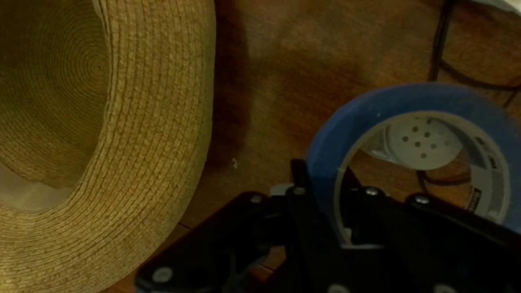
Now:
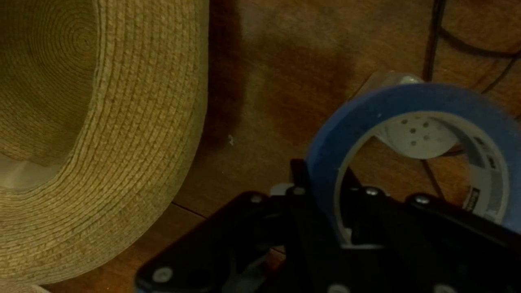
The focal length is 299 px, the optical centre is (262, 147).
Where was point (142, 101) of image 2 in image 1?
[148, 134]
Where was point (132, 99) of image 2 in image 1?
[140, 132]
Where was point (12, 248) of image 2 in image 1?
[22, 270]
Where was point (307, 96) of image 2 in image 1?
[310, 123]
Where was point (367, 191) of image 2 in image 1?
on the gripper
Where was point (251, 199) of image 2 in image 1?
on the gripper
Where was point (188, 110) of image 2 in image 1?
[192, 142]
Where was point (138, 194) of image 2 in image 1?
[142, 223]
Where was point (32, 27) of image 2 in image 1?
[50, 53]
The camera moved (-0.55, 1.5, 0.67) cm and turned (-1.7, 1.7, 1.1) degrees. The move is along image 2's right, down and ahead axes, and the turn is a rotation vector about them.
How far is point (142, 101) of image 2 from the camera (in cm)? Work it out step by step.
Same point in image 1: (148, 134)
Lens distortion: small
Without the rotation = (148, 134) rotated by (1.7, -1.7, -1.1) degrees = (137, 127)
Shift in y = 127 - 101 = 26 px
Pixels from centre = 127 - 147 = -20 px
Depth = (focal length * move down - pixels from centre * move ahead) / shift = (299 * 1.5 - (-20) * 0.67) / 26 = (448.5 - (-13.4)) / 26 = 461.9 / 26 = 17.8 cm
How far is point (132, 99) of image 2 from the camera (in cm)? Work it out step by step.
Same point in image 1: (140, 132)
Lens distortion: small
Without the rotation = (140, 132) rotated by (1.7, -1.7, -1.1) degrees = (129, 125)
Shift in y = 125 - 99 = 26 px
Pixels from centre = 125 - 147 = -22 px
Depth = (focal length * move down - pixels from centre * move ahead) / shift = (299 * 1.5 - (-22) * 0.67) / 26 = (448.5 - (-14.74)) / 26 = 463.24 / 26 = 17.8 cm
